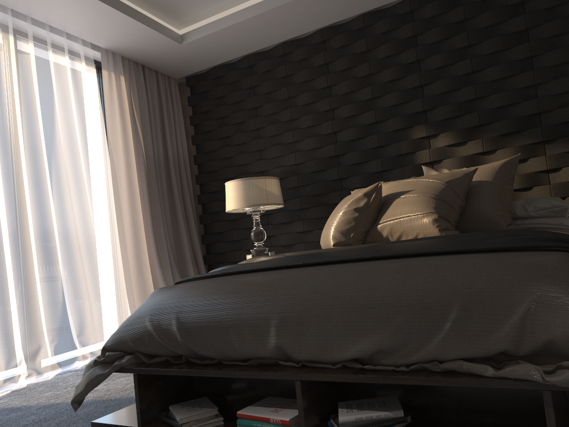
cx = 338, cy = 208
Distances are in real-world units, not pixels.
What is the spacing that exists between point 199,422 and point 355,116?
9.07 feet

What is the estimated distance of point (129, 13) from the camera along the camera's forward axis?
11.9 feet

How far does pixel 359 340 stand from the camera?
1.56 meters

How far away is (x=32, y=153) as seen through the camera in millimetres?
3380

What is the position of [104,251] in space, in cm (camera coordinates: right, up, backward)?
(-186, -34, -388)

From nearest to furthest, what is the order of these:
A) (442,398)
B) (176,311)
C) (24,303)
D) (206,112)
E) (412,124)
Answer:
(442,398) < (176,311) < (24,303) < (412,124) < (206,112)

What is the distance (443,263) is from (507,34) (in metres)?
2.47

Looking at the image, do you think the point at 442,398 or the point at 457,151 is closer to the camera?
the point at 442,398

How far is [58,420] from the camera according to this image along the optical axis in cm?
229

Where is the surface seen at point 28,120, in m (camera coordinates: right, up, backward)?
(-2.14, 0.61, -3.38)

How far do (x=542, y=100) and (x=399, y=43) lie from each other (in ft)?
3.87

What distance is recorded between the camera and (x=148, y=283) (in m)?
4.10

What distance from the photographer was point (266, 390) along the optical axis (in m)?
2.06

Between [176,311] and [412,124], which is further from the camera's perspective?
[412,124]

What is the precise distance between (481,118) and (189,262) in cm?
285

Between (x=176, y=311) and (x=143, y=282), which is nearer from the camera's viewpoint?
(x=176, y=311)

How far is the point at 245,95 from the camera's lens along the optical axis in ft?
15.0

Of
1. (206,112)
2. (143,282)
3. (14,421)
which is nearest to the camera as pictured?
(14,421)

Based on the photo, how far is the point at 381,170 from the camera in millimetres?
3901

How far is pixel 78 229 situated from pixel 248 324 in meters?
2.50

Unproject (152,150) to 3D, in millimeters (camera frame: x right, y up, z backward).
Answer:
(-1677, 521, -4414)

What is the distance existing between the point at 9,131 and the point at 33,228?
0.66 meters

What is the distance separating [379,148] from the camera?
3955 mm
